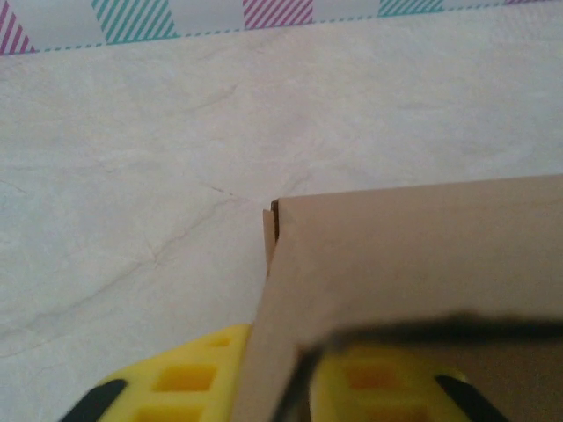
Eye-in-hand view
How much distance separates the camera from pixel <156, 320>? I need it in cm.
About 19.3 centimetres from the camera.
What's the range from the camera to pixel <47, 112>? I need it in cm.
Approximately 32.3 centimetres.
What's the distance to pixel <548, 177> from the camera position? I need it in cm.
Roughly 24.7 centimetres from the viewpoint.
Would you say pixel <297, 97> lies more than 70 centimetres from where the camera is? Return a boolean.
False
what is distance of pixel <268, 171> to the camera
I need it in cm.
It's roughly 26.3 centimetres from the lens.
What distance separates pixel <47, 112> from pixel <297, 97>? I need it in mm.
Looks like 236 millimetres.
